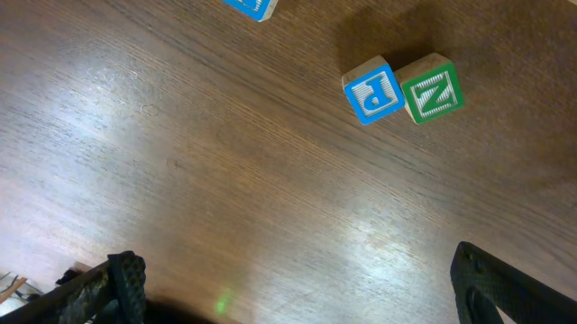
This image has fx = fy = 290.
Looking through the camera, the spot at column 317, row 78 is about 21.0cm away.
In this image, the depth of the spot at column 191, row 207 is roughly 28.7cm.
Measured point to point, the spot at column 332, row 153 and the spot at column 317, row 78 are 6.2cm apart.
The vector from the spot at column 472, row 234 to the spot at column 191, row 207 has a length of 26.3cm.
